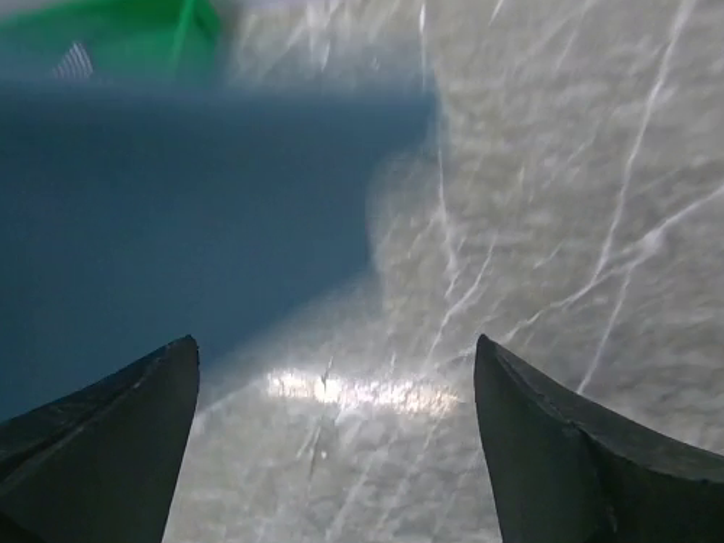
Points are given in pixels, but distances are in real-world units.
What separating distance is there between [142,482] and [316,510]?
13.27 inches

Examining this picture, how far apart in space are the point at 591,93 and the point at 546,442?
423 mm

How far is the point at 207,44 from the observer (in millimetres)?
605

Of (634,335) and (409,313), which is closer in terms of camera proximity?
(634,335)

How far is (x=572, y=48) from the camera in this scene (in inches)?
18.47

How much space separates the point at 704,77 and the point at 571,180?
0.12 m

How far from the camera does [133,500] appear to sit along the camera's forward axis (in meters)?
0.10

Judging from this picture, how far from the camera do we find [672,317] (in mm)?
376

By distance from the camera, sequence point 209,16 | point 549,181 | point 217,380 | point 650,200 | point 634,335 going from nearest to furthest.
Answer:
point 634,335 → point 650,200 → point 549,181 → point 217,380 → point 209,16

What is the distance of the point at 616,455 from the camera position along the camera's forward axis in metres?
0.07

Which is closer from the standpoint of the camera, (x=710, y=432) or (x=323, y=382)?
(x=710, y=432)

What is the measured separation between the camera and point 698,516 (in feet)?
0.17

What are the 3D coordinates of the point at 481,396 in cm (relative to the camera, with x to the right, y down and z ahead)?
(3.0, 3.1, 14.1)

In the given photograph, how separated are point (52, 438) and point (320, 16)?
580 mm

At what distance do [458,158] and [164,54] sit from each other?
1.274 ft

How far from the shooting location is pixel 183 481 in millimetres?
466

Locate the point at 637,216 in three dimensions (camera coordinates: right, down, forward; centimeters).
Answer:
(19.6, -3.9, 40.6)

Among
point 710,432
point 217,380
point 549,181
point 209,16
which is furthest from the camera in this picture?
point 209,16

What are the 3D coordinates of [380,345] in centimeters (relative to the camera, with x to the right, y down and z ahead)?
(1.4, 5.8, 44.3)

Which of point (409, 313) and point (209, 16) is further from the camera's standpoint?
point (209, 16)

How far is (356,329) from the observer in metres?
0.46

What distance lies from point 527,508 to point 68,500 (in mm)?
76

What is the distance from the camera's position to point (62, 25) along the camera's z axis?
0.69 meters
